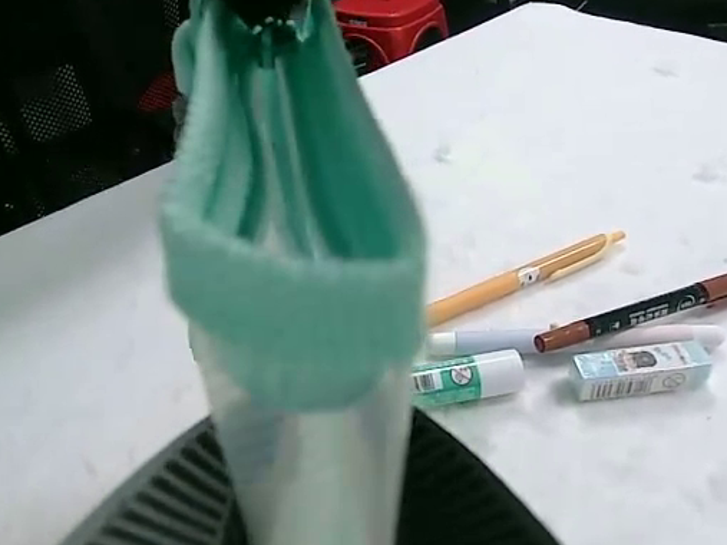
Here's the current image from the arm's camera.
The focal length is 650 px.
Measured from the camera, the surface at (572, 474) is 27 cm away.
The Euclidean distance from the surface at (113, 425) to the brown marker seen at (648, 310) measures 26 cm.
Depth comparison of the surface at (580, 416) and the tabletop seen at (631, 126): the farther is the tabletop seen at (631, 126).
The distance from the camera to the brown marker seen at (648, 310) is 32 cm.
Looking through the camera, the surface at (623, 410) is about 29 cm away.
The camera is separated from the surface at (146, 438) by 31 cm.
